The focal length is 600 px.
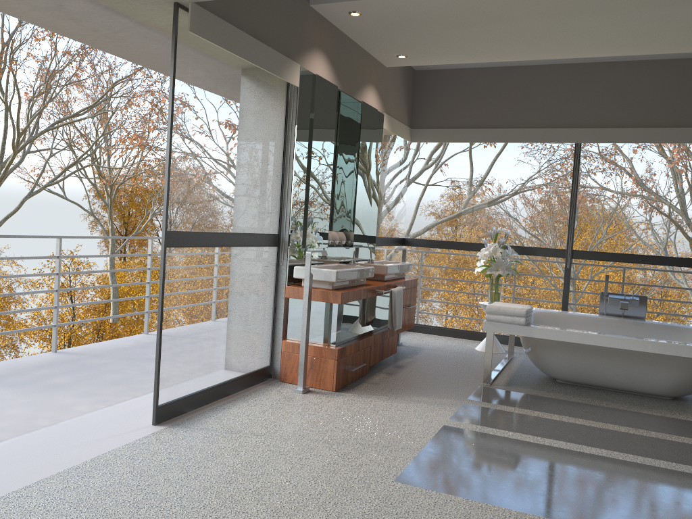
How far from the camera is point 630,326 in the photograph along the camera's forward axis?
5.32m

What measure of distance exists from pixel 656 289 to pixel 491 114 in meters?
28.8

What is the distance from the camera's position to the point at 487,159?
8.69m

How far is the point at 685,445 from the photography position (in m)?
3.59

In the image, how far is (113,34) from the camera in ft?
12.8

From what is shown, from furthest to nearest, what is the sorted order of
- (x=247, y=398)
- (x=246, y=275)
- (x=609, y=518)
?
1. (x=246, y=275)
2. (x=247, y=398)
3. (x=609, y=518)

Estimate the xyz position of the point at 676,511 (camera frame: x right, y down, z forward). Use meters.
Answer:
(1.47, 1.15, 2.67)

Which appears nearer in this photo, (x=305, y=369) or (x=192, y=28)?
(x=192, y=28)

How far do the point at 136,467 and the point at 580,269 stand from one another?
35.9 m

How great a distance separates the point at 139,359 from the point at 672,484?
3.77 m

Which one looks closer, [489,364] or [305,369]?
[305,369]

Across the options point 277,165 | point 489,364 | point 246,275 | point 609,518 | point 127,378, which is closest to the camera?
point 609,518

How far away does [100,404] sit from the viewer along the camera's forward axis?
3625mm

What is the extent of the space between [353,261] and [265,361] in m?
2.17

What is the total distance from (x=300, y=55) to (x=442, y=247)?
3.13 m

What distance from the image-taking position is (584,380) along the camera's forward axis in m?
4.78

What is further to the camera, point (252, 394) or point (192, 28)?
point (252, 394)

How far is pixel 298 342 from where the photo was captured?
4.34m

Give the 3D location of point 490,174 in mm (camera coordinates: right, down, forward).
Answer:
(2068, -1134, 8548)

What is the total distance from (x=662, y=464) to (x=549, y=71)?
14.2ft

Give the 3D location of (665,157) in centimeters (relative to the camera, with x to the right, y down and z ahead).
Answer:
(759, -229, 1425)

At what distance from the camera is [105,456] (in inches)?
113

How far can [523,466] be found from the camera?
308 cm
